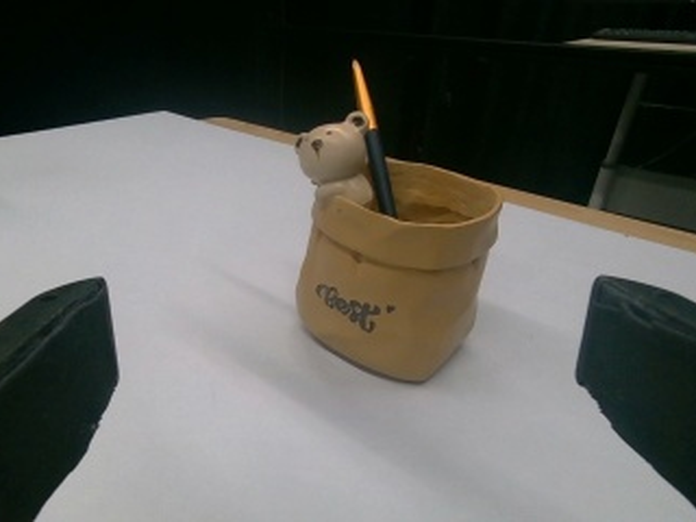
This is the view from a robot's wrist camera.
What's the actual width across the tan bag-shaped pot, in meters?
0.073 m
Distance from the pen at x=370, y=153 to the tan bag-shaped pot at x=390, y=277, in meters?
0.053 m
The tan bag-shaped pot — depth, in meters?
0.183 m
